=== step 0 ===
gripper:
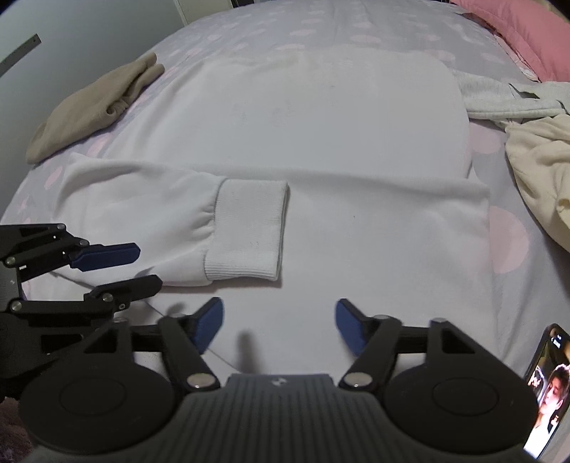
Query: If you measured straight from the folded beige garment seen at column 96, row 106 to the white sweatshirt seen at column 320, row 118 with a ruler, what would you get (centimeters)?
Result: 54.9 centimetres.
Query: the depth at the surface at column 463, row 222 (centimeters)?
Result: 19.3 centimetres.
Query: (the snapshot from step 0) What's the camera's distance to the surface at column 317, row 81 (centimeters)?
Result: 37.5 centimetres.
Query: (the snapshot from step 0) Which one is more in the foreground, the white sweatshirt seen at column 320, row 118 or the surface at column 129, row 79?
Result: The white sweatshirt seen at column 320, row 118.
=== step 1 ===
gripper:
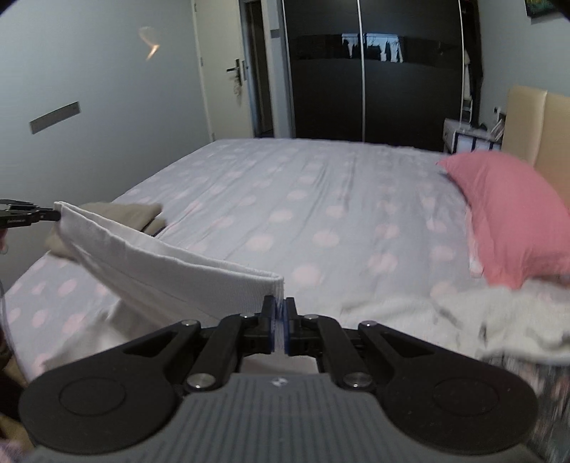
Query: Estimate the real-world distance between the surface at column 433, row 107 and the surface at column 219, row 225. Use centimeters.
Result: 206.9 centimetres.
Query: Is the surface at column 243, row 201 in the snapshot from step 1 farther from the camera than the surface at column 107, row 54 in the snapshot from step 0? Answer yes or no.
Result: No.
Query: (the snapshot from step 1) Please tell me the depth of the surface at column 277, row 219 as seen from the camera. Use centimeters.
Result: 84.9 centimetres.
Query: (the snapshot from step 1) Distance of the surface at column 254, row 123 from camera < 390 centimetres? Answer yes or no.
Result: Yes.
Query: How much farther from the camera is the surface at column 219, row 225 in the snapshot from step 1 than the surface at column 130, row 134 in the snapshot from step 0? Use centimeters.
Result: 46.0 centimetres.
